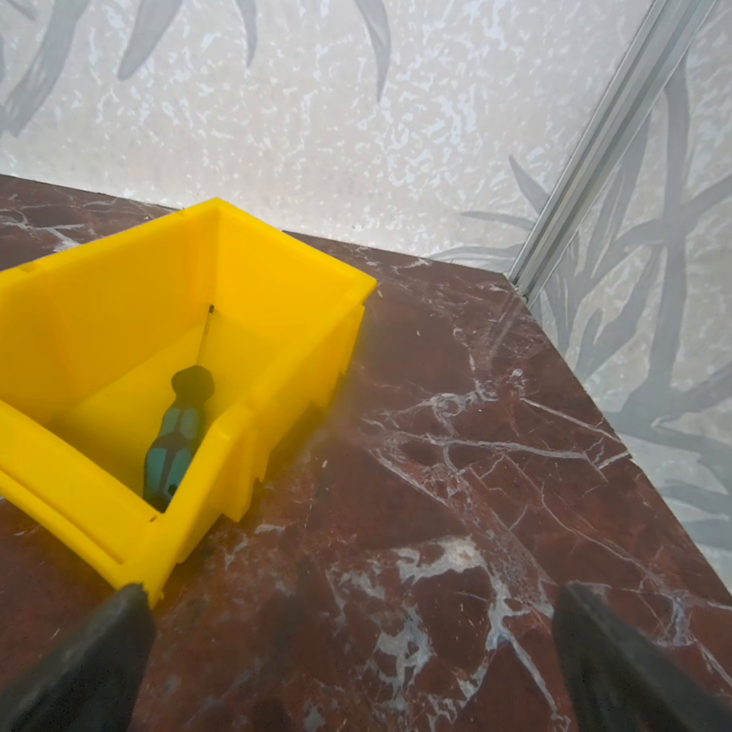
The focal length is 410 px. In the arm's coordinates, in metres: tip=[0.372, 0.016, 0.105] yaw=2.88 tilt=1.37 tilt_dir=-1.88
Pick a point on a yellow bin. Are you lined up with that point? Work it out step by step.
Yellow bin: at (80, 316)
Spot straight below the gripper: (298, 727)
Gap right in the picture: about -0.135 m
Gap up in the picture: about 0.138 m
Picture right, in the arm's axes = (cos(yaw), sin(yaw)) = (cos(2.88), sin(2.88)) = (-0.966, 0.259)
Picture up, in the arm's axes = (-sin(yaw), cos(yaw)) = (-0.259, -0.966)
Move = gap right * picture right + gap up * picture up = -0.135 * (-0.966, 0.259) + 0.138 * (-0.259, -0.966) = (0.095, -0.168) m
Target = tip + move = (0.372, 0.016) + (0.095, -0.168) = (0.467, -0.152) m
Distance to move = sqrt(0.095^2 + (-0.168)^2) = 0.193 m
Lined up (within 0.02 m)? 0.193 >= 0.02, so no
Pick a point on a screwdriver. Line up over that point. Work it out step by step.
Screwdriver: at (177, 432)
Spot straight below the gripper: (298, 727)
Gap right in the picture: about -0.074 m
Gap up in the picture: about 0.096 m
Picture right, in the arm's axes = (cos(yaw), sin(yaw)) = (cos(2.88), sin(2.88)) = (-0.966, 0.259)
Picture up, in the arm's axes = (-sin(yaw), cos(yaw)) = (-0.259, -0.966)
Move = gap right * picture right + gap up * picture up = -0.074 * (-0.966, 0.259) + 0.096 * (-0.259, -0.966) = (0.047, -0.112) m
Target = tip + move = (0.372, 0.016) + (0.047, -0.112) = (0.419, -0.096) m
Distance to move = sqrt(0.047^2 + (-0.112)^2) = 0.121 m
Lined up before the move (within 0.02 m)? 0.121 >= 0.02, so no
